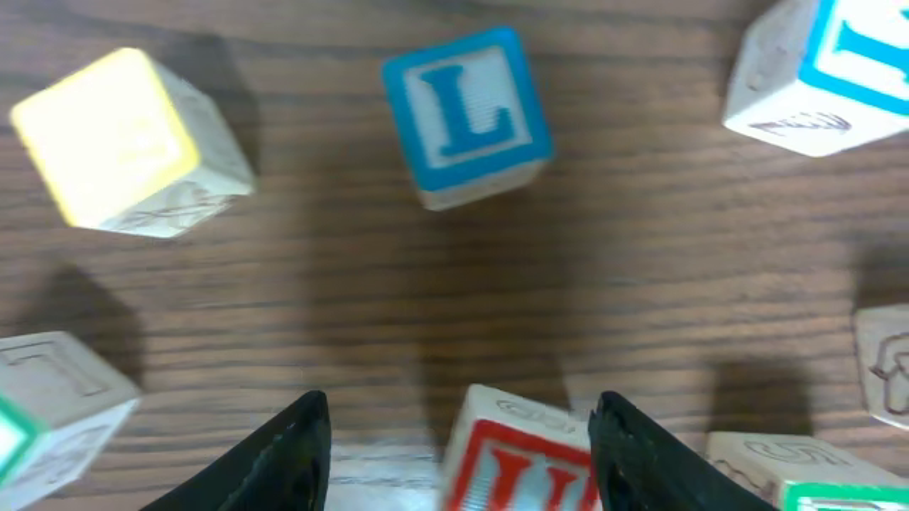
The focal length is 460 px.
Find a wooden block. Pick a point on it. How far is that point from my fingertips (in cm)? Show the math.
Where the fingertips would meet: pixel (453, 419), depth ~ 9.5 cm
Wooden block: pixel (67, 396), depth ~ 10.6 cm
Ahead = object depth - fingertip depth = 10.6 - 9.5 = 1.1 cm
Right of the fingertips ~ -9.0 cm
Down from the fingertips ~ -0.1 cm
Total distance = sqrt(ahead**2 + right**2 + down**2) = sqrt(1.1**2 + (-9.0)**2 + (-0.1)**2) = 9.1 cm
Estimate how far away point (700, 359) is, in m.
0.126
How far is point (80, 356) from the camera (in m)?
0.119
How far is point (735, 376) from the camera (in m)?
0.126
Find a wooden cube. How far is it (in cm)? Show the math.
Location: (882, 321)
Edges: (881, 307), (881, 419)
Size in pixels = 419 - 307 = 112 px
Real size ~ 3.0 cm
Depth = focal length * real size / size in pixels = 460 * 3.0 / 112 = 12.3 cm
